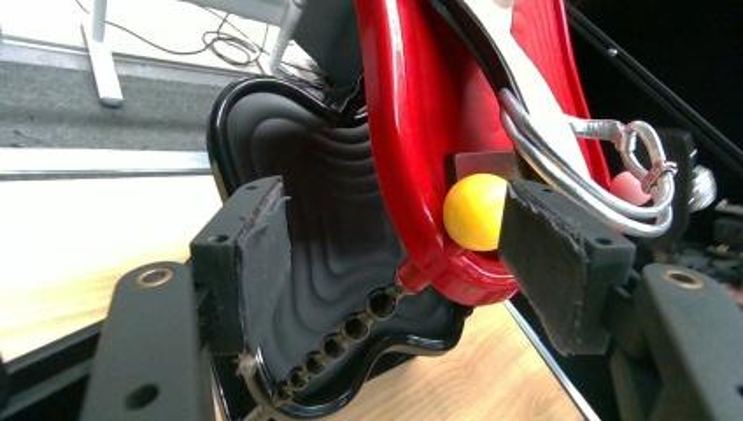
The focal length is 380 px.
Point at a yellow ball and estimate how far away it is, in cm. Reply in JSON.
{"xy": [475, 197], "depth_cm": 15.1}
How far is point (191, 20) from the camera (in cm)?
191.0
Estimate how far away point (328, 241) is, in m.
0.379
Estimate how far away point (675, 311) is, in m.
0.060
